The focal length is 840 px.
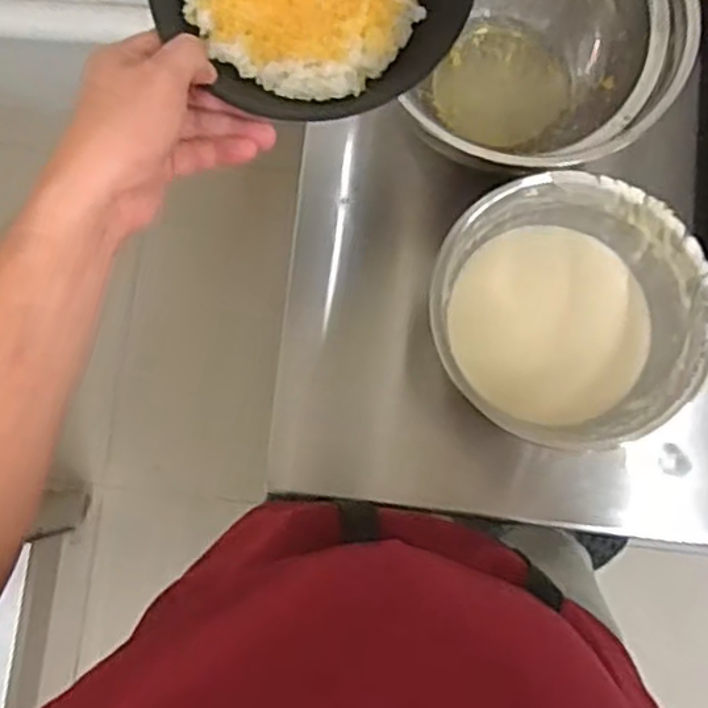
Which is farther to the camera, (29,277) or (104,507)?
(104,507)

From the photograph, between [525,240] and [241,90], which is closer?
[241,90]

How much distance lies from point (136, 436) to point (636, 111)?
3.264ft

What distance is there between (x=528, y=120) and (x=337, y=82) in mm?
253

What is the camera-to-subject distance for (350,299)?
106.0cm

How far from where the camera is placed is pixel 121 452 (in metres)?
1.37

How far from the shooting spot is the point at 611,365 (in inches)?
25.37

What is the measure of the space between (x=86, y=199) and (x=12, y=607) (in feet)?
3.01

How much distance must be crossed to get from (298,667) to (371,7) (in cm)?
35.0

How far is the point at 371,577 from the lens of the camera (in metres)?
0.41

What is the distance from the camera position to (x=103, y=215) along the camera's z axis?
0.40 meters

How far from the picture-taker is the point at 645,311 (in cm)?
64.1

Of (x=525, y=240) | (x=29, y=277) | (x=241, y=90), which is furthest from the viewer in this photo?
(x=525, y=240)

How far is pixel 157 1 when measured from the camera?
0.45 metres

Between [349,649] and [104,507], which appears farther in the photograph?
[104,507]

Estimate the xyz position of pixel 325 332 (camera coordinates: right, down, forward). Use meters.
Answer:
(-0.037, -0.029, 1.061)

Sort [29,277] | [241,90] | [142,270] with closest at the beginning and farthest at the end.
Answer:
[29,277] < [241,90] < [142,270]

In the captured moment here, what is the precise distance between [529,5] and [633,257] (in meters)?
0.21

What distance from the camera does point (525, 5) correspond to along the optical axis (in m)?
0.64

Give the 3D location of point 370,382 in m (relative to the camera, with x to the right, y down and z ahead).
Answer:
(0.020, 0.035, 1.091)

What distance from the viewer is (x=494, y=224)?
63.3cm

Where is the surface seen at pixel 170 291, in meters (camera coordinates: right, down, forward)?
(-0.294, -0.101, 1.317)

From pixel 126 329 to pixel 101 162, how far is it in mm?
966
